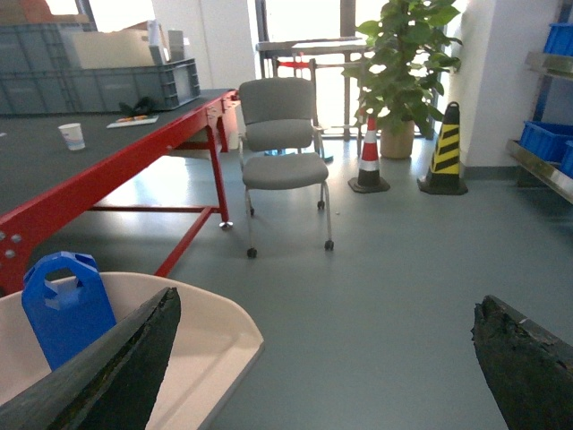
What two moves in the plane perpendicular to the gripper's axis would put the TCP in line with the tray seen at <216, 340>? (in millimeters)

It's 69 millimeters to the left and 147 millimeters down in the gripper's frame.

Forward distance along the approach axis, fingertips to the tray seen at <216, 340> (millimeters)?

Looks like 115 millimeters.

